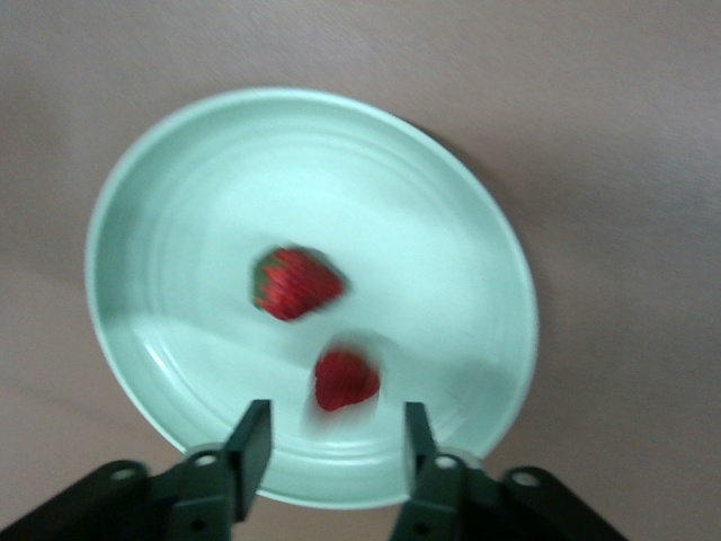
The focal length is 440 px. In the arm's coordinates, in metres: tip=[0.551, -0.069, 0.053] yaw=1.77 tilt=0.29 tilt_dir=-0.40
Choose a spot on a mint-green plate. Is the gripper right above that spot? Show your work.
Mint-green plate: pixel (169, 203)
Going straight down, the gripper lands at: (354, 387)
Gap right in the image: about -0.084 m
Gap up in the image: about 0.081 m
Image right, in the arm's axes = (cos(yaw), sin(yaw)) = (cos(1.77), sin(1.77)) = (-0.198, 0.980)
Image up, in the arm's axes = (-sin(yaw), cos(yaw)) = (-0.980, -0.198)
Move = gap right * image right + gap up * image up = -0.084 * (-0.198, 0.980) + 0.081 * (-0.980, -0.198) = (-0.063, -0.098) m
New position = tip + move = (0.551, -0.069) + (-0.063, -0.098) = (0.488, -0.167) m
Length of the move = sqrt((-0.063)^2 + (-0.098)^2) = 0.117 m
Lined up (within 0.02 m)? 0.117 >= 0.02, so no
